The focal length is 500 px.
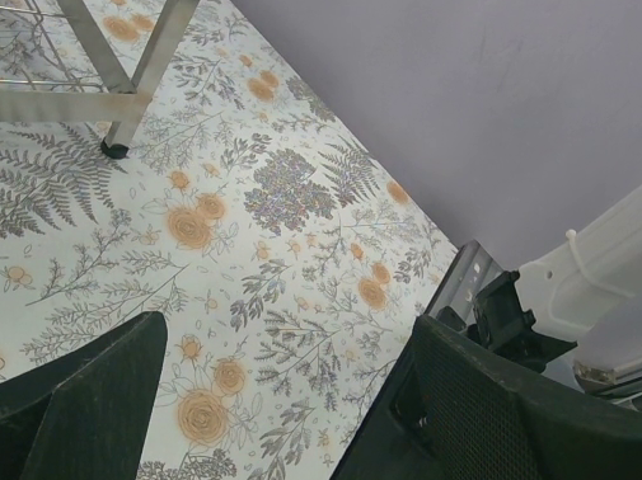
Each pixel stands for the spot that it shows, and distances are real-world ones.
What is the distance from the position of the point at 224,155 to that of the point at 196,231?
0.12 metres

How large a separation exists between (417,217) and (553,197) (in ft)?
0.60

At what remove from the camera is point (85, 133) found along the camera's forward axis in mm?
432

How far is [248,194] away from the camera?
1.713ft

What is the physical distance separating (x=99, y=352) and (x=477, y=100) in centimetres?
67.5

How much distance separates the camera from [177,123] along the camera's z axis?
0.52m

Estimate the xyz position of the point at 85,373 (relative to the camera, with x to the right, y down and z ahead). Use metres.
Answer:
(-0.045, 0.026, 0.092)

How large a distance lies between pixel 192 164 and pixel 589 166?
504 mm

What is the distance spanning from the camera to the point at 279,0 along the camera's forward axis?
75.7 centimetres

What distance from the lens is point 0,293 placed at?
0.31 m

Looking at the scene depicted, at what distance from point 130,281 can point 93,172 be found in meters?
0.11

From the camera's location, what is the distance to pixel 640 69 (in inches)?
23.64

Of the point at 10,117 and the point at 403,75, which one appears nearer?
the point at 10,117

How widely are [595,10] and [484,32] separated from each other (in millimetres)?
121

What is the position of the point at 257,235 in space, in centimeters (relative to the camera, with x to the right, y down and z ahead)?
(-6.4, -0.4, 49.6)

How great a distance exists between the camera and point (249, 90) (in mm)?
638

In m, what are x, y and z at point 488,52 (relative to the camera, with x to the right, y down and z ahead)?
(0.214, -0.240, 0.662)

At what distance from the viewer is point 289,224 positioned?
537 mm

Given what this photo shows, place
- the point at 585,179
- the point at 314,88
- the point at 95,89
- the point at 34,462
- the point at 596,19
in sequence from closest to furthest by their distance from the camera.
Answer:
the point at 34,462 < the point at 95,89 < the point at 596,19 < the point at 585,179 < the point at 314,88

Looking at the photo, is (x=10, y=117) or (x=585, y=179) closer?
(x=10, y=117)

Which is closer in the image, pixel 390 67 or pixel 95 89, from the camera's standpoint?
pixel 95 89

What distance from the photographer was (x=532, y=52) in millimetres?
642

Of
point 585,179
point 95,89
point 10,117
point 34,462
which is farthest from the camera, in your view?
point 585,179
